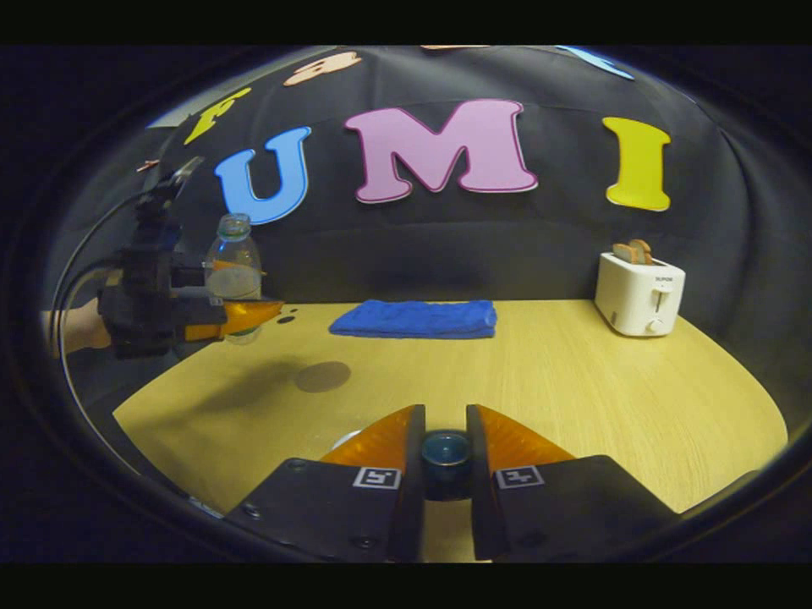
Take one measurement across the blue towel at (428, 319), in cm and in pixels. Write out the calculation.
Actual size ≈ 36.7 cm
Edges: (337, 319), (496, 319)
Apparent size = 496 - 337 = 159 px
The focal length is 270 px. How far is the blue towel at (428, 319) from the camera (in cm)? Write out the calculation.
Distance = focal length · actual size / apparent size = 270 · 36.7 / 159 = 62.3 cm
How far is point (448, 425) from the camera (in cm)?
31.1
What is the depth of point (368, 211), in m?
0.567
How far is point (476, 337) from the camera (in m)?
0.532
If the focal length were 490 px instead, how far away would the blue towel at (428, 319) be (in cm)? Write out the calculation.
Distance = focal length · actual size / apparent size = 490 · 36.7 / 159 = 113.1 cm
